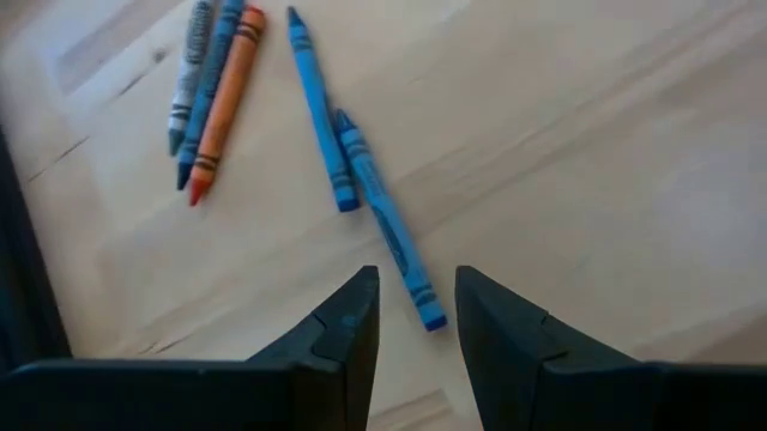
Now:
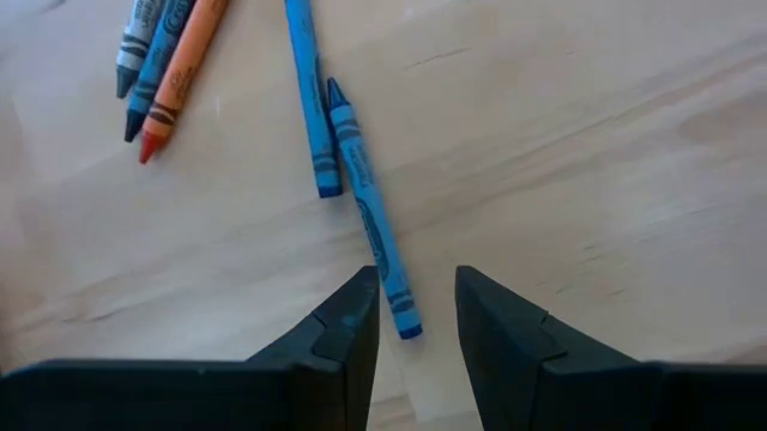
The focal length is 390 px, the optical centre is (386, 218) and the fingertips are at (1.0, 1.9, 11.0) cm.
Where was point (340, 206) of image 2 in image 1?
[359, 217]
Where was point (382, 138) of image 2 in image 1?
[389, 152]
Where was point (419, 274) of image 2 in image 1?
[437, 269]
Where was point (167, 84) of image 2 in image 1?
[207, 137]
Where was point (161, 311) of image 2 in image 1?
[216, 335]
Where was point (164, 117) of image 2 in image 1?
[208, 165]
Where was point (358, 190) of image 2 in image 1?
[372, 200]
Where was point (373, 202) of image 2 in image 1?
[387, 209]
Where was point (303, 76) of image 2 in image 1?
[315, 112]
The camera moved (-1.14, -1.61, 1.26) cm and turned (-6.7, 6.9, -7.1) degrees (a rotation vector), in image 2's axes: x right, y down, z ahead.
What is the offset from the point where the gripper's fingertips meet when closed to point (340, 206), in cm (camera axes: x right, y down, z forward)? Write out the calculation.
Same point in image 1: (359, 217)
Lens distortion: small
With the camera's turn undone = (359, 217) rotated by (6.7, -6.9, 7.1) degrees = (314, 164)
Disparity in y = 164 - 206 = -42 px
Pixels from centre = 164 - 218 = -54 px
Depth = (focal length * move down - pixels from centre * move ahead) / disparity = (390 * (-1.61) - (-54) * 1.26) / (-42) = (-627.9 - (-68.04)) / (-42) = -559.86 / (-42) = 13.3 cm
Right of the camera = (x - centre x) * depth / focal length = (340 - 386) * 13.3 / 390 = -1.6 cm
Down from the camera = (y - centre y) * depth / focal length = (206 - 218) * 13.3 / 390 = -0.4 cm
From the fingertips = (right, down, depth) - fingertips = (-1.6, -0.4, 13.3) - (1.0, 1.9, 11.0) = (-2.6, -2.3, 2.3) cm
Between the fingers? no
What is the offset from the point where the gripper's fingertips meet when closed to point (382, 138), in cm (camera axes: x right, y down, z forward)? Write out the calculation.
Same point in image 1: (389, 152)
Lens distortion: small
With the camera's turn undone = (389, 152) rotated by (6.7, -6.9, 7.1) degrees = (353, 101)
Disparity in y = 101 - 138 = -37 px
Pixels from centre = 101 - 218 = -117 px
Depth = (focal length * move down - pixels from centre * move ahead) / disparity = (390 * (-1.61) - (-117) * 1.26) / (-37) = (-627.9 - (-147.42)) / (-37) = -480.48 / (-37) = 13.0 cm
Right of the camera = (x - centre x) * depth / focal length = (382 - 386) * 13.0 / 390 = -0.1 cm
Down from the camera = (y - centre y) * depth / focal length = (138 - 218) * 13.0 / 390 = -2.7 cm
From the fingertips = (right, down, depth) - fingertips = (-0.1, -2.7, 13.0) - (1.0, 1.9, 11.0) = (-1.1, -4.6, 2.0) cm
Between the fingers? no
